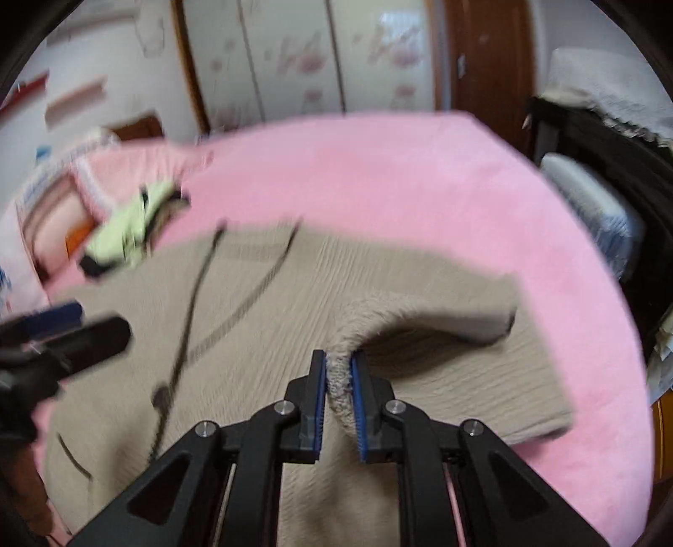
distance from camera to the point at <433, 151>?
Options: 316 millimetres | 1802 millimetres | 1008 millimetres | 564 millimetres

564 millimetres

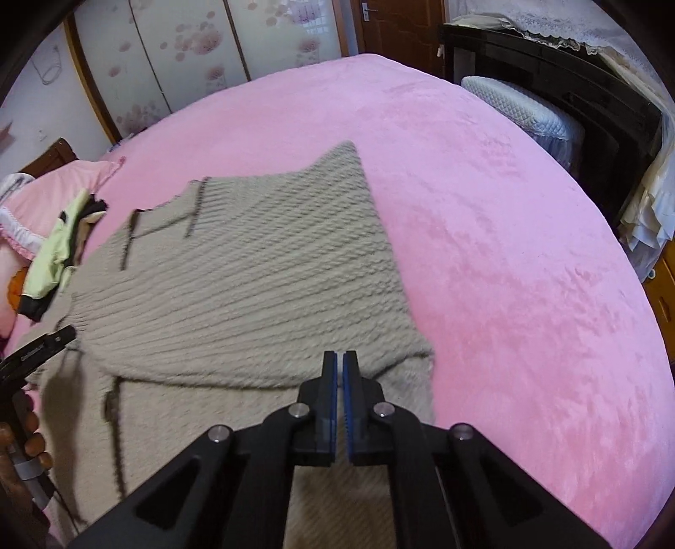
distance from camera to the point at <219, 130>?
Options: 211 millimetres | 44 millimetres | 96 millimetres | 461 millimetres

461 millimetres

